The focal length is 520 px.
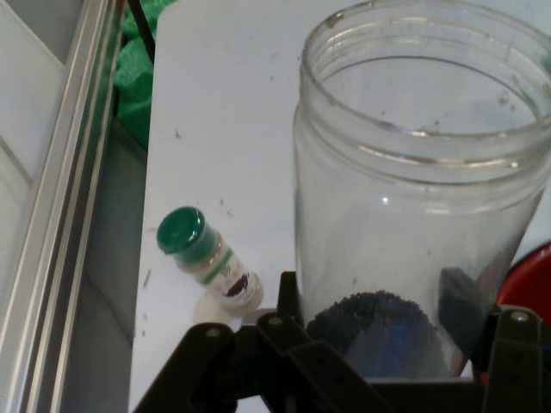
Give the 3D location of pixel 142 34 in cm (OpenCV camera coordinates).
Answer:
(-19.8, -25.9, 78.5)

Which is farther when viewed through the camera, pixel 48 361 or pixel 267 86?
pixel 267 86

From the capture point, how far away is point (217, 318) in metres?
0.422

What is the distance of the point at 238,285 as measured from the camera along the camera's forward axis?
1.275ft

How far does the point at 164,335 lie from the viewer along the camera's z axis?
0.435 metres

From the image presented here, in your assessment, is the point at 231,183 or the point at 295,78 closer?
the point at 231,183

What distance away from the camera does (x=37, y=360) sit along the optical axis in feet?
1.668

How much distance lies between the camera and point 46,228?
1.990 feet

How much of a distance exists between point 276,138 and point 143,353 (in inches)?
9.26

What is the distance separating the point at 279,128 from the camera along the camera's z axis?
1.725 feet

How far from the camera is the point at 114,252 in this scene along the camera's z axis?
83.1 centimetres

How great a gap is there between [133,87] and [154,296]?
467mm

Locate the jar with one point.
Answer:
(422, 215)

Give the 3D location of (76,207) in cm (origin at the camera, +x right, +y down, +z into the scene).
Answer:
(-24.2, 0.0, 63.9)

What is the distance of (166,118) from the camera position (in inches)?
24.42

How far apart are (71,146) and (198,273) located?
1.372ft

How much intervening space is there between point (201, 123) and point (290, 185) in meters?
0.165
